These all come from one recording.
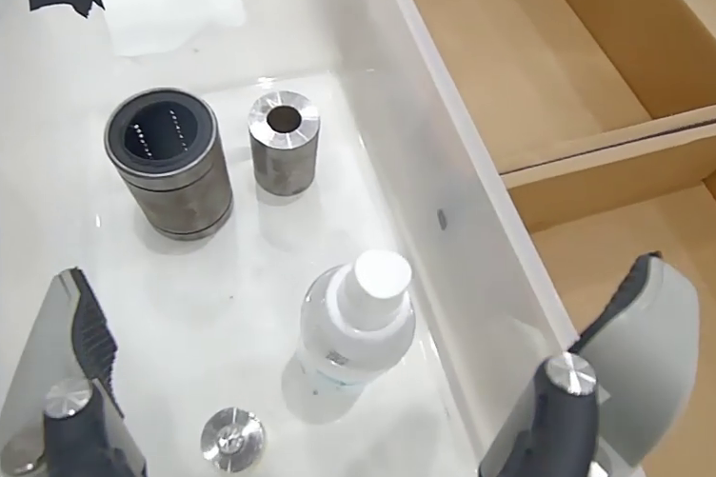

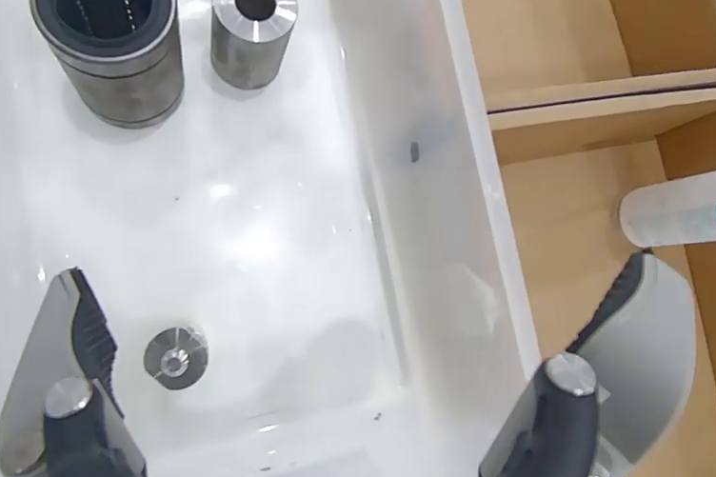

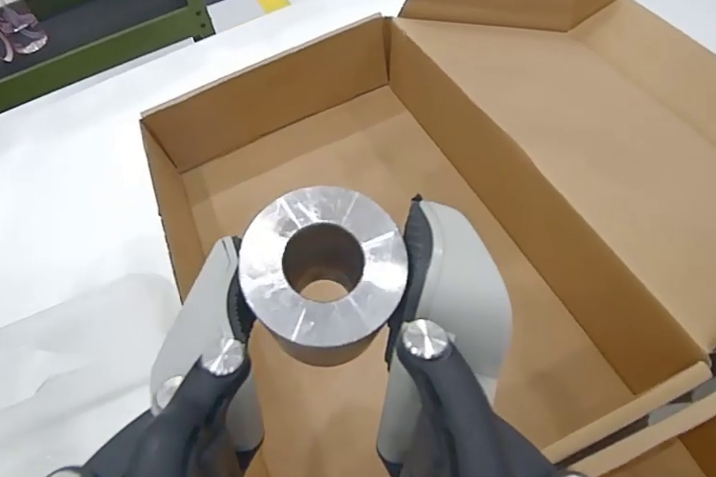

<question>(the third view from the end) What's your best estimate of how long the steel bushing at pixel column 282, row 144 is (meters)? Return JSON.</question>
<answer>{"answer_m": 0.061}</answer>
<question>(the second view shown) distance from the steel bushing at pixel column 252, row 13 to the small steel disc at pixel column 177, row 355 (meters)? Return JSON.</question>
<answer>{"answer_m": 0.167}</answer>
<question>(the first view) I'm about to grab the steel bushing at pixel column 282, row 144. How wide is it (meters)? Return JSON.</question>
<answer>{"answer_m": 0.034}</answer>
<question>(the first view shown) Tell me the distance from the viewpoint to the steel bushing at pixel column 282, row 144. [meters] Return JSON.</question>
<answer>{"answer_m": 0.236}</answer>
